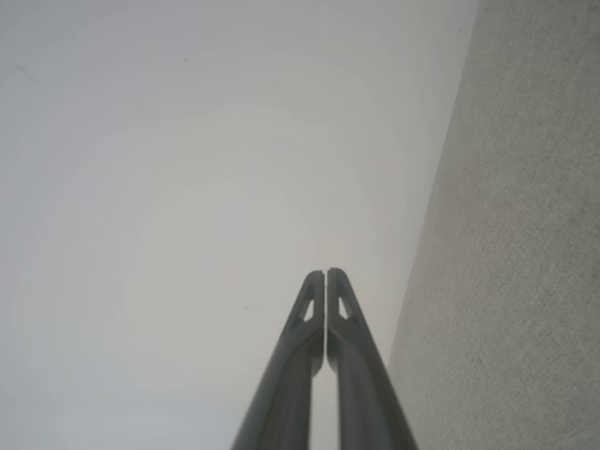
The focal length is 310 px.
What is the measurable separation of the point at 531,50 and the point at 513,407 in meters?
0.244

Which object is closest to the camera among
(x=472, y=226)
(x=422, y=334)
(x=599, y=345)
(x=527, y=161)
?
(x=599, y=345)

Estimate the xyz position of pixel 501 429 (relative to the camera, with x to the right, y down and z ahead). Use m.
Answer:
(0.146, 0.149, 0.212)

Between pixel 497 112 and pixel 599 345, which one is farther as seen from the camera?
pixel 497 112

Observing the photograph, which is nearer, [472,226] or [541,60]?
[541,60]

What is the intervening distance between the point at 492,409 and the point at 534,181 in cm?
17.2

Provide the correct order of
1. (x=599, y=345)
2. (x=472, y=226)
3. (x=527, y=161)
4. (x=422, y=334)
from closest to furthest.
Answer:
1. (x=599, y=345)
2. (x=527, y=161)
3. (x=472, y=226)
4. (x=422, y=334)

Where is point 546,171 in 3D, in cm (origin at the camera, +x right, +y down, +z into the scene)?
(15.0, -3.3, 17.8)

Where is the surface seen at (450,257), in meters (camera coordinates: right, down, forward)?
(0.160, 0.035, 0.321)

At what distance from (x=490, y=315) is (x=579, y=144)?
138mm

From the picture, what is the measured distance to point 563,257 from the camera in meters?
0.162

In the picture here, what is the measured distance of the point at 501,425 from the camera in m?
0.212

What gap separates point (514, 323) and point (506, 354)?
0.082ft

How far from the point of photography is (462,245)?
0.290 m

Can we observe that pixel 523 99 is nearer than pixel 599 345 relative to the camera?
No

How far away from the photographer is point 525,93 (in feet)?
0.662

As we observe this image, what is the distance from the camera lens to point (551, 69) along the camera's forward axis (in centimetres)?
17.7

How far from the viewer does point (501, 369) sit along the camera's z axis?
215 millimetres

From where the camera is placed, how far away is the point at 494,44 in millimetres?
254

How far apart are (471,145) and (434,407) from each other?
0.290 m

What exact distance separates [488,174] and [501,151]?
23mm

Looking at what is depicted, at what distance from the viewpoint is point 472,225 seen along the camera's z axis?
0.891 ft

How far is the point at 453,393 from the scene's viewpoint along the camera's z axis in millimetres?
292
